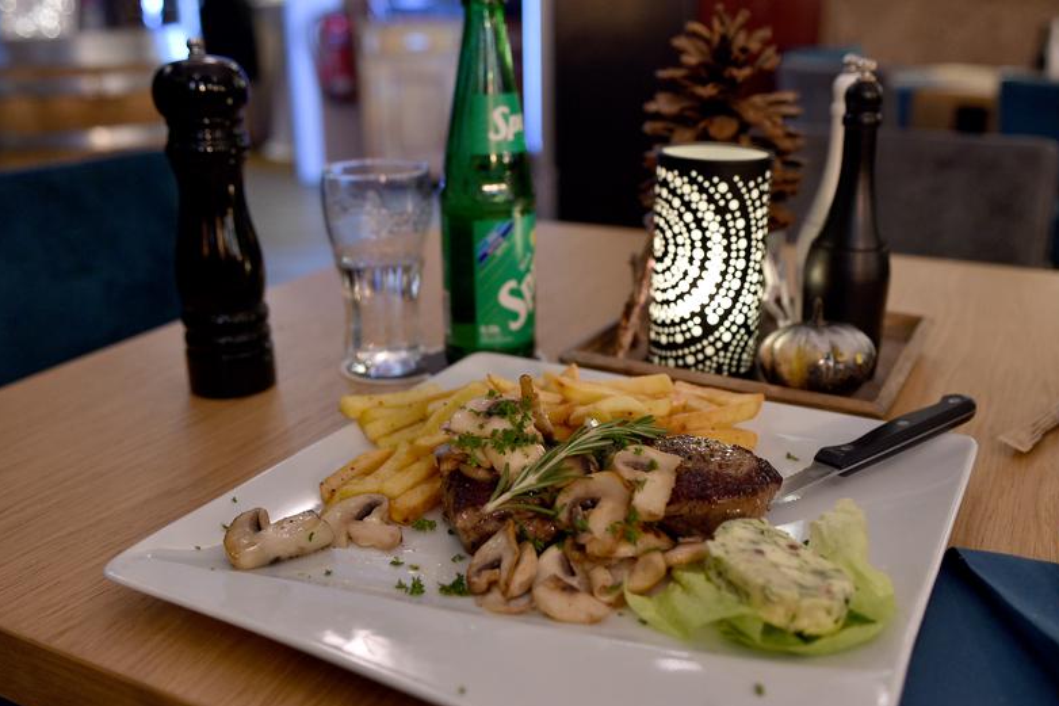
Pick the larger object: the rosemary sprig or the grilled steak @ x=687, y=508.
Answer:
The grilled steak
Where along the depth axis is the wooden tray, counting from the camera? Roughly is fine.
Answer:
Roughly 83 cm
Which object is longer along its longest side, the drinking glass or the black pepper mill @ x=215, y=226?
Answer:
The black pepper mill
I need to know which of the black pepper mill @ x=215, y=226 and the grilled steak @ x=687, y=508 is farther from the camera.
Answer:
The black pepper mill
